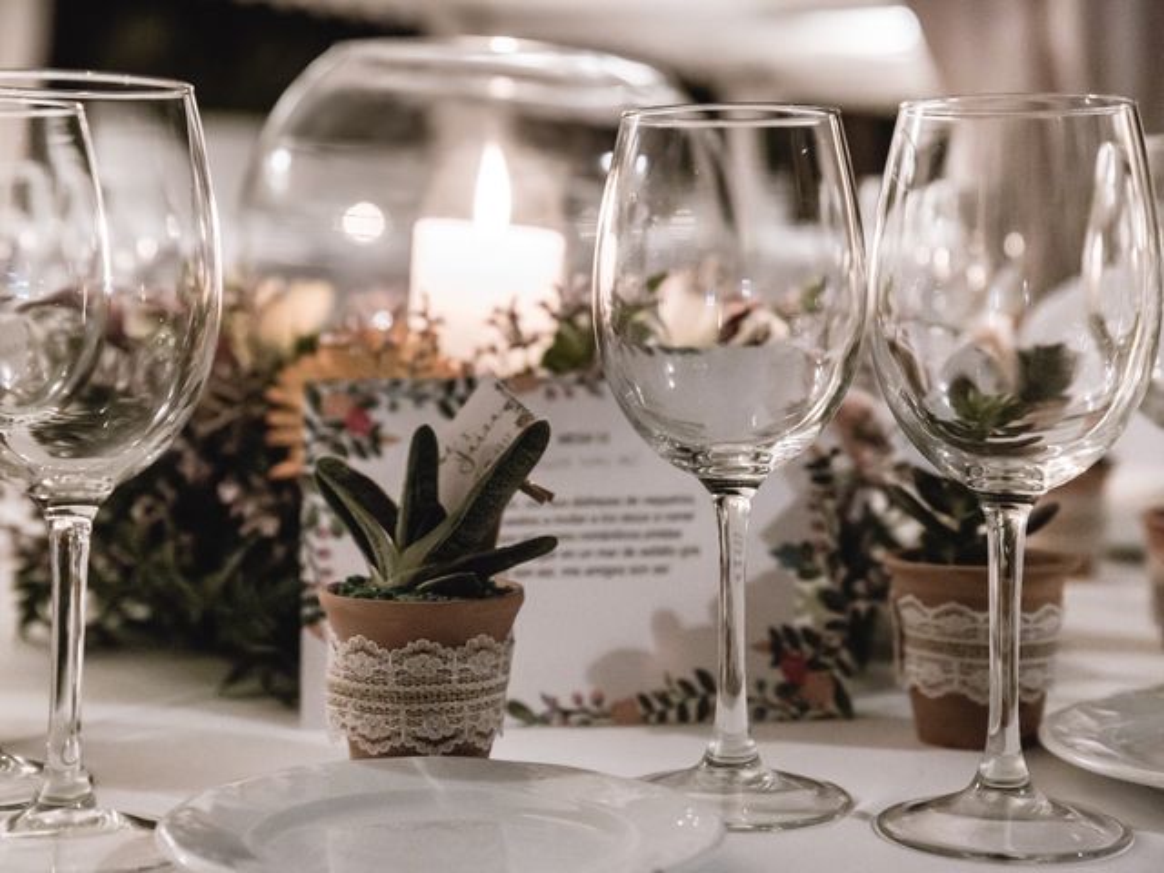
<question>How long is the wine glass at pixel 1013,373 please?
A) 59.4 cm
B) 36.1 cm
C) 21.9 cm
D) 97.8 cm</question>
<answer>C</answer>
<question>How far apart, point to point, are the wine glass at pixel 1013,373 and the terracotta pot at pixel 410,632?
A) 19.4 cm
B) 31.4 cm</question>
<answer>A</answer>
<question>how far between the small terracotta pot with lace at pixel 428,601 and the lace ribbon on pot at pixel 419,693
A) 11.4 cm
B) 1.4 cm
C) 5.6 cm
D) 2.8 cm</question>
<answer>D</answer>
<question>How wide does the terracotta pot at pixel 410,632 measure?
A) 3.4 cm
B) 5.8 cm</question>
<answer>B</answer>
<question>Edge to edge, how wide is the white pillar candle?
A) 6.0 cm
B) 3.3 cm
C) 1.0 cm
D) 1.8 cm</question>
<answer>A</answer>
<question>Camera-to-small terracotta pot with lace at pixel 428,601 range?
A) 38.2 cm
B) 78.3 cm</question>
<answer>B</answer>
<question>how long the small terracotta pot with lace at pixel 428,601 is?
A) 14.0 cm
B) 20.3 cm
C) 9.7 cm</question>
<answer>C</answer>
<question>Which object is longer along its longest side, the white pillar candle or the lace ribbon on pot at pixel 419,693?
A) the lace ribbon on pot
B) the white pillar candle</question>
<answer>B</answer>
